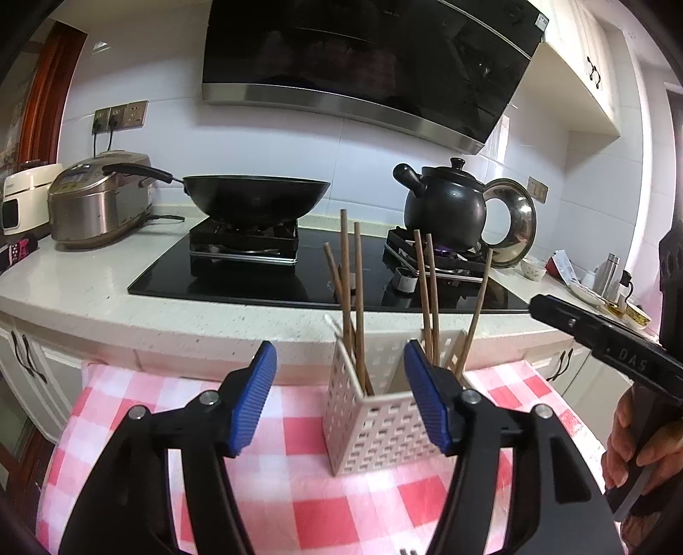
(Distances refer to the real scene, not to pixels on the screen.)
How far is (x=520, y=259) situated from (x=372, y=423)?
2.521 feet

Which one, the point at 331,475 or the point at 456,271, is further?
the point at 456,271

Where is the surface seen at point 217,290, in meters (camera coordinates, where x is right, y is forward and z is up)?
(-0.178, 0.355, -0.013)

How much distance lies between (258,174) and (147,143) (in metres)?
0.425

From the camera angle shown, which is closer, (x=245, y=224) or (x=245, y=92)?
(x=245, y=224)

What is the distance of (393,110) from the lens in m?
0.641

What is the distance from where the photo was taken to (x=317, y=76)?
21.34 inches

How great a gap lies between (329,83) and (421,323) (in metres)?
0.638

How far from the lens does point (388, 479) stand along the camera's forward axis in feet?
0.749

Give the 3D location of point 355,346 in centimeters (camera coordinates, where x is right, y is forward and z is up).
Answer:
(1.3, 21.9, -5.5)

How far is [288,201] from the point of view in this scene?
435mm

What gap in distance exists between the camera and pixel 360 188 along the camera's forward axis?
835 mm

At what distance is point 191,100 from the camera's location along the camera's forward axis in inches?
23.18

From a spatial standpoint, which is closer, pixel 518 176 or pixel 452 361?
pixel 452 361

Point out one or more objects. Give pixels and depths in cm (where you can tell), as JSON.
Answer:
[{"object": "white perforated holder", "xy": [384, 431], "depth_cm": 19.4}, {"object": "black wok", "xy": [256, 201], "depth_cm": 41.1}, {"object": "tabletop", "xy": [299, 504], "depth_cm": 18.9}, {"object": "rice cooker", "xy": [98, 201]}, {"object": "pale stone counter", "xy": [107, 290]}]

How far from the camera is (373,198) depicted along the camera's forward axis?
0.857 meters

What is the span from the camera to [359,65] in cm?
52.0

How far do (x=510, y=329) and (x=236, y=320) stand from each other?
0.450m
